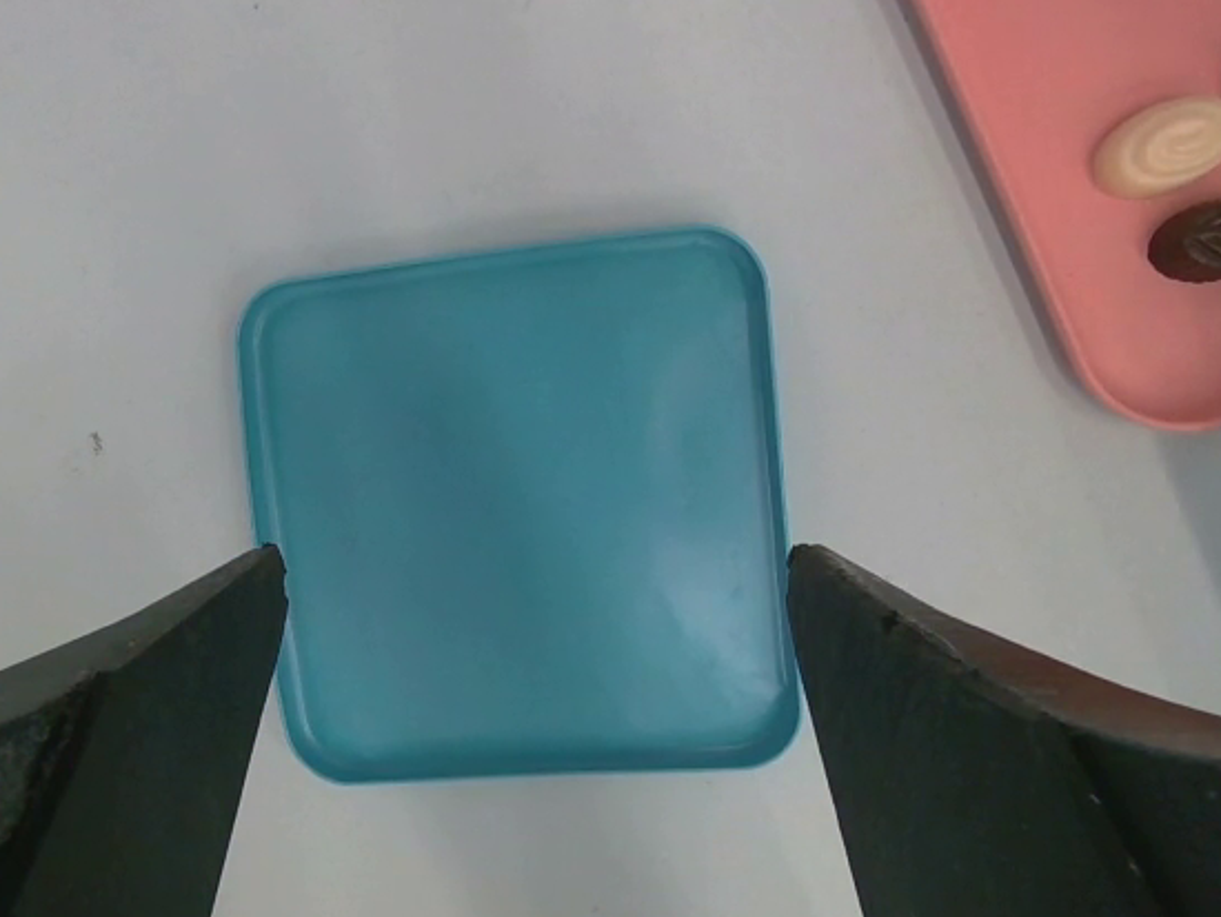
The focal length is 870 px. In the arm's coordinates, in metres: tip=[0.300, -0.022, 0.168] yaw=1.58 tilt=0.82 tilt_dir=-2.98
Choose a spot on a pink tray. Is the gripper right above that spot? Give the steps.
Pink tray: pixel (1064, 21)
Going straight down, the gripper lands at: (610, 472)
Gap right in the picture ≈ 0.142 m
Gap up in the picture ≈ 0.142 m
Picture right, in the arm's axes = (cos(yaw), sin(yaw)) = (cos(1.58), sin(1.58)) = (-0.009, 1.000)
Picture up, in the arm's axes = (-sin(yaw), cos(yaw)) = (-1.000, -0.009)
Move = gap right × picture right + gap up × picture up = 0.142 × (-0.009, 1.000) + 0.142 × (-1.000, -0.009) = (-0.143, 0.141) m
Goal = tip + move = (0.300, -0.022) + (-0.143, 0.141) = (0.157, 0.119) m
Distance to move = √((-0.143)² + 0.141²) = 0.201 m
Lined up (within 0.02 m)? 0.201 ≥ 0.02, so no
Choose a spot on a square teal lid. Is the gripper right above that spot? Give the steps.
Square teal lid: pixel (518, 469)
Going straight down, the gripper lands at: (610, 472)
Gap right in the picture ≈ -0.032 m
Gap up in the picture ≈ 0.000 m
Picture right, in the arm's axes = (cos(yaw), sin(yaw)) = (cos(1.58), sin(1.58)) = (-0.009, 1.000)
Picture up, in the arm's axes = (-sin(yaw), cos(yaw)) = (-1.000, -0.009)
Move = gap right × picture right + gap up × picture up = -0.032 × (-0.009, 1.000) + 0.000 × (-1.000, -0.009) = (0.000, -0.032) m
Goal = tip + move = (0.300, -0.022) + (0.000, -0.032) = (0.300, -0.054) m
Distance to move = √(0.000² + (-0.032)²) = 0.032 m
Lined up (within 0.02 m)? 0.032 ≥ 0.02, so no
